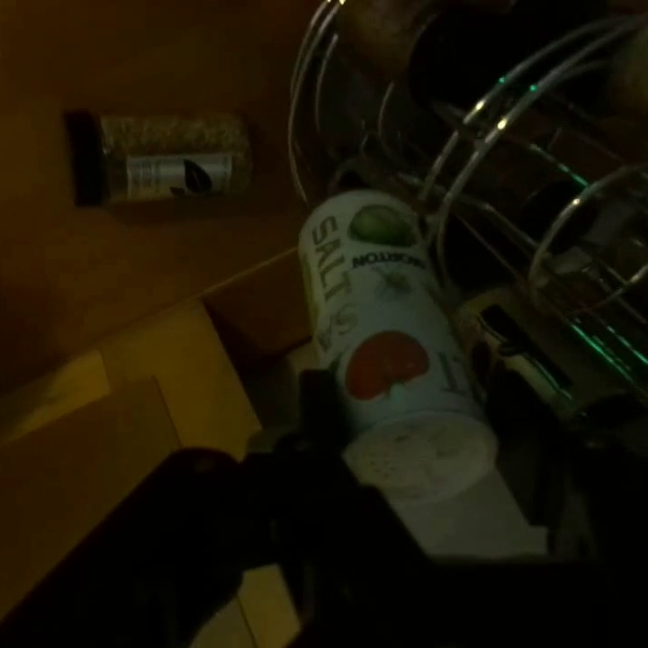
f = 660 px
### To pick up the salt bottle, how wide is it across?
3.6 cm.

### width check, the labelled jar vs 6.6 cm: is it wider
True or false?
False.

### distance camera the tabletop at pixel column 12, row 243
36.1 cm.

